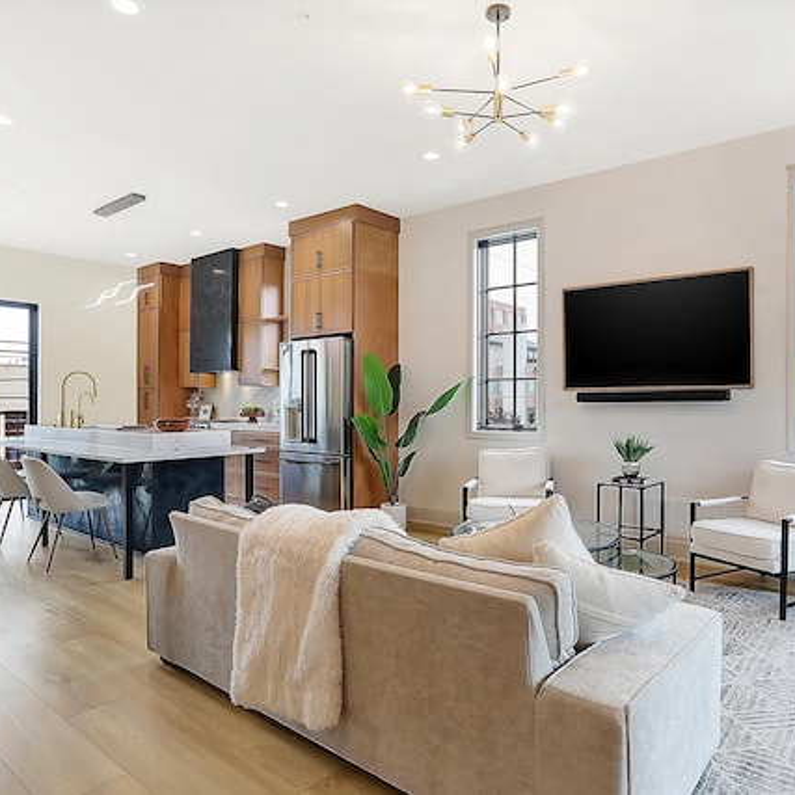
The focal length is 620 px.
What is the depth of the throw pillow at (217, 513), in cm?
246.8
